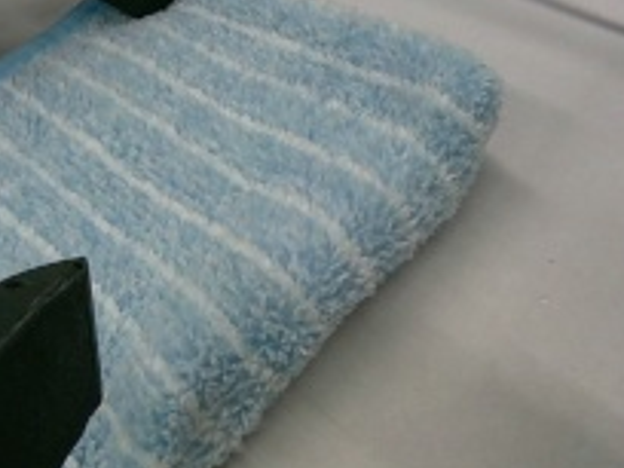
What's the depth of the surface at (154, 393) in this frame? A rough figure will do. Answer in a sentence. The camera is 0.13m from the surface at (154, 393).
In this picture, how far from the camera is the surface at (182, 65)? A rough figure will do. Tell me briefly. Estimated at 0.19m.
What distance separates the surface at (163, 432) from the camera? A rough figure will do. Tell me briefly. 0.13m, roughly.
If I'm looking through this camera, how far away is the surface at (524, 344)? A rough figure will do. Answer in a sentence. The camera is 0.14m from the surface at (524, 344).
